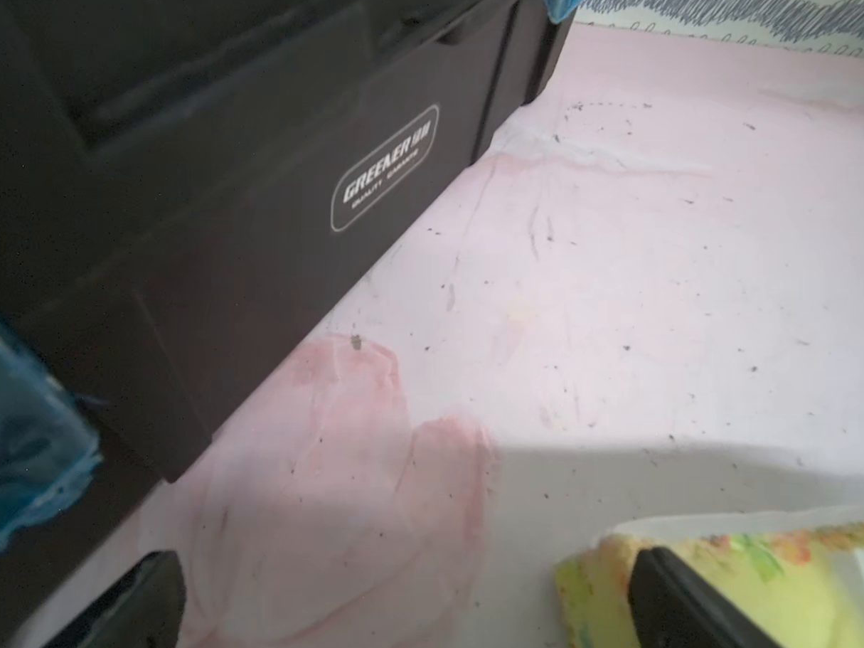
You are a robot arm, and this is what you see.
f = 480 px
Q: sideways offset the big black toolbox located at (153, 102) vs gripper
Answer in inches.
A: Roughly 1.5 inches to the left.
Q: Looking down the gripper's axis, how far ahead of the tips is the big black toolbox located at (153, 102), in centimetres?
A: 1.6 centimetres from the fingertips.
